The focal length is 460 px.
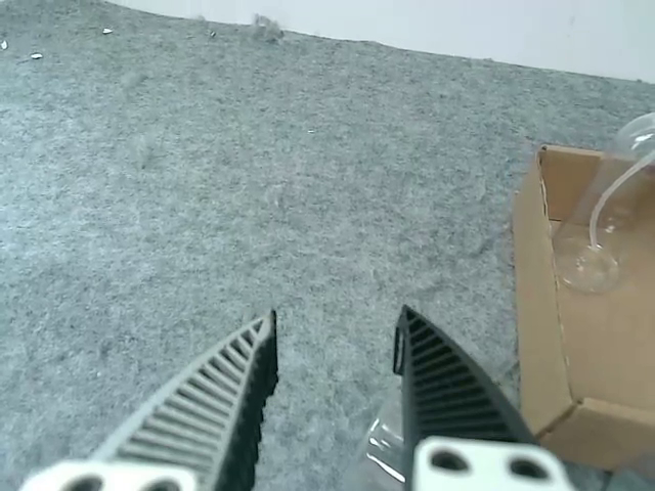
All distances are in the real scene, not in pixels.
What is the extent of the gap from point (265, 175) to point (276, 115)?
0.248ft

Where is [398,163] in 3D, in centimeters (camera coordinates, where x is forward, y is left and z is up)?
(34.1, -5.4, 6.4)

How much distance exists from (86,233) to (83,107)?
15.2cm

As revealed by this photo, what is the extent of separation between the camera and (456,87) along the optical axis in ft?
1.332

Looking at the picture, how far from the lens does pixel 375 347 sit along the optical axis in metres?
0.243

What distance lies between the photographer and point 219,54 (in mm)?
446

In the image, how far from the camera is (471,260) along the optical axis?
11.07 inches

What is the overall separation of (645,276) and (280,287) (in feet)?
0.702

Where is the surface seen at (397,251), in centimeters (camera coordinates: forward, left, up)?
(28.6, -4.5, -0.1)

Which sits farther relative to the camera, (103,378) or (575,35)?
(575,35)

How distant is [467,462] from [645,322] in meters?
0.234

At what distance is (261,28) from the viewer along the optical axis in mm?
464

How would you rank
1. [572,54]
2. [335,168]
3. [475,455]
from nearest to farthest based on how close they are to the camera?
[475,455]
[335,168]
[572,54]

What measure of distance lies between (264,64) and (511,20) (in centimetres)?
22.3

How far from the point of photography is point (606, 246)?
285mm

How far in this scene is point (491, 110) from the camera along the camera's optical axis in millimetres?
382

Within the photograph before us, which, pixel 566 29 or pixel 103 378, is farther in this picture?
pixel 566 29

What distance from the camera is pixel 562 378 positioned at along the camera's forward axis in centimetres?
18.4

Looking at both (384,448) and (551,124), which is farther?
(551,124)

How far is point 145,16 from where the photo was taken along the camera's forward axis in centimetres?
49.5

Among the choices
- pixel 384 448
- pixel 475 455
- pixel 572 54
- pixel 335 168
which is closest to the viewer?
pixel 475 455

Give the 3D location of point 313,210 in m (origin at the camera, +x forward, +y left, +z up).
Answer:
(0.309, 0.008, 0.027)

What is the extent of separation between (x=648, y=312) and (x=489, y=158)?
0.147 meters
